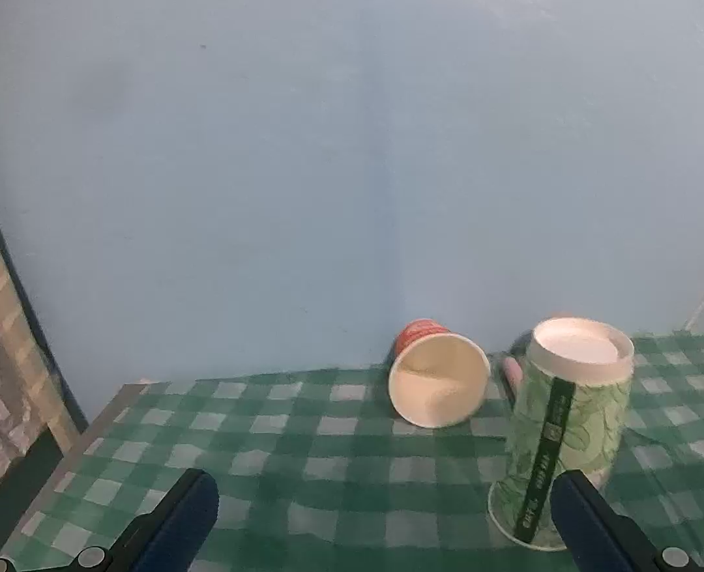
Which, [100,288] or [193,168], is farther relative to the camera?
[100,288]

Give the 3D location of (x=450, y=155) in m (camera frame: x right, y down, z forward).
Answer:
(0.099, -0.138, 0.393)

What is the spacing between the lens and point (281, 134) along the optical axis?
0.394 m

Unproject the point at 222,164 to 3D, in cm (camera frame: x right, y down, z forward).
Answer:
(-13.9, -13.4, 40.4)

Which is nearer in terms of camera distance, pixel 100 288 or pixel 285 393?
pixel 285 393

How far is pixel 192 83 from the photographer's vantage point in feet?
1.237

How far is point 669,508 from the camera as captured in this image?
19.0 cm

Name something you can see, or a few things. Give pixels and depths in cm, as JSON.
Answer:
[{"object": "red-and-white paper cup", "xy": [437, 380], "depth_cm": 39.6}]

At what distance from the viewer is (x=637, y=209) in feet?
1.285

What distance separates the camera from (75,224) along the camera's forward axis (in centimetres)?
42.5

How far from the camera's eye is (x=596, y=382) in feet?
0.547

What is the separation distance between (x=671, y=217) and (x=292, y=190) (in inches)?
18.22

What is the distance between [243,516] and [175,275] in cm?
29.1

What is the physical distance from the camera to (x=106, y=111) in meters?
0.383

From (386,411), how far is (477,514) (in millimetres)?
150

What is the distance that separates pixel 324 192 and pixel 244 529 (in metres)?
0.321

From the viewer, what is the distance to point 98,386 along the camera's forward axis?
1.613 ft

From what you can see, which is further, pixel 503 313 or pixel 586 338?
pixel 503 313
